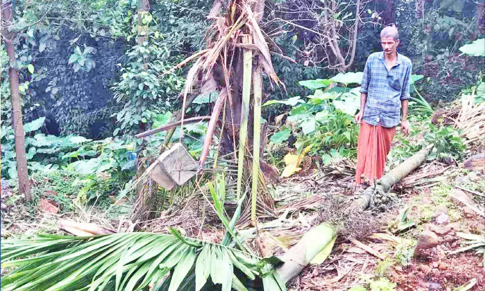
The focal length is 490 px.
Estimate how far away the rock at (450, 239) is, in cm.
246.9
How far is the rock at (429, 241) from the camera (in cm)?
246.1
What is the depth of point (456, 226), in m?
2.530
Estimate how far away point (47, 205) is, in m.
4.371
